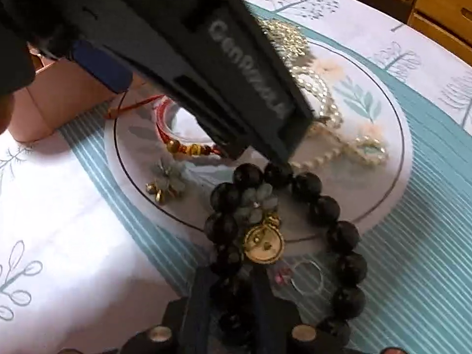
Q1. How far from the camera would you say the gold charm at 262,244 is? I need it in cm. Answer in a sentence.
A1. The range from the camera to the gold charm at 262,244 is 13.1 centimeters.

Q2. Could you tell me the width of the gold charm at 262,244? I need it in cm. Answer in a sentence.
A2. For the gold charm at 262,244, the width is 1.8 centimeters.

